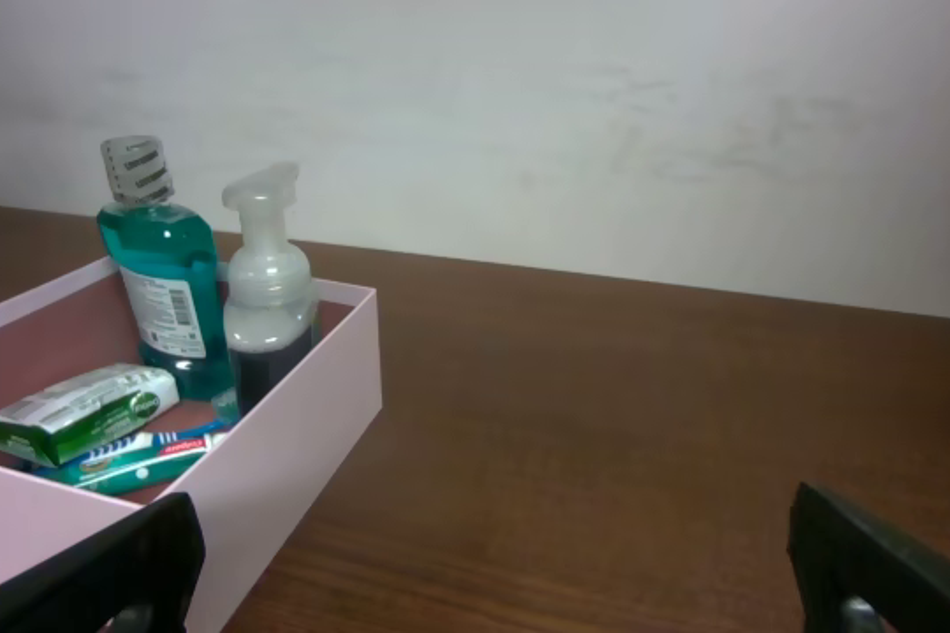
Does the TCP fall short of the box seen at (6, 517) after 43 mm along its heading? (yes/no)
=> yes
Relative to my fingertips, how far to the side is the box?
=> left 189 mm
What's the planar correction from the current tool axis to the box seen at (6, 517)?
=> left 189 mm, down 97 mm
